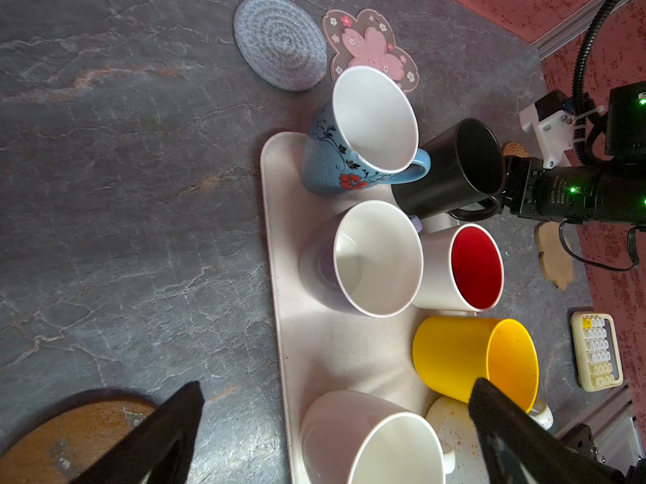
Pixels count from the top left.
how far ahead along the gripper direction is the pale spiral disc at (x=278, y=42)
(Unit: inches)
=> 11.5 in
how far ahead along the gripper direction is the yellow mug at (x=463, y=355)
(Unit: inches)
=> 4.6 in
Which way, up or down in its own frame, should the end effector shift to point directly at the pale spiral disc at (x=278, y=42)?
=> up
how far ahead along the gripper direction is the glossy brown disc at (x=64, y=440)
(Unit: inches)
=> 1.5 in
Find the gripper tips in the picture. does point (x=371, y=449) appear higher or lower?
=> lower
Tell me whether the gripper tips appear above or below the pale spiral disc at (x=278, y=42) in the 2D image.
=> below
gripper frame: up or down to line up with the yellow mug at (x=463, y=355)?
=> down
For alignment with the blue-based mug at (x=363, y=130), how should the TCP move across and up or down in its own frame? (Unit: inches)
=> right: 1.0 in / up: 2.3 in
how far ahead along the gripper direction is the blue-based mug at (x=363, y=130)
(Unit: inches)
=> 8.6 in
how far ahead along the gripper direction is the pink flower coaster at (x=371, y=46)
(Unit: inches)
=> 14.9 in
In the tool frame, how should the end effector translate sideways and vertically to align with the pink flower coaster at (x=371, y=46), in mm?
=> right: 48 mm / up: 142 mm
